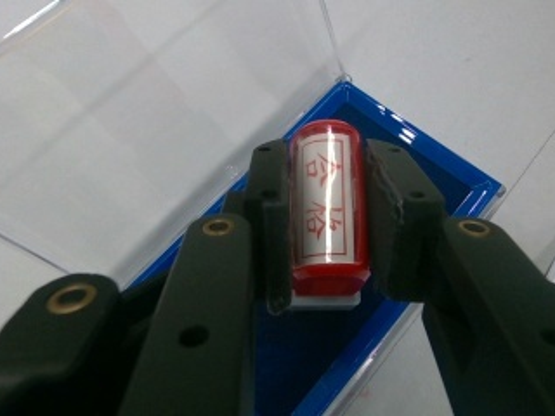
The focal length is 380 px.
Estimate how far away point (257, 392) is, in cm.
12.9
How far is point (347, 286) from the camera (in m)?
0.103
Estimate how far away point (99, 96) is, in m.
0.197
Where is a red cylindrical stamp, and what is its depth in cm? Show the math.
Position in the image: (326, 151)
Edge pixels: (325, 120), (332, 295)
Size in the image = sqrt((332 - 325)^2 + (295 - 120)^2) = 175 px
Actual size ≈ 5.0 cm
Distance from the camera = focal length * actual size / size in the image = 380 * 5.0 / 175 = 10.9 cm
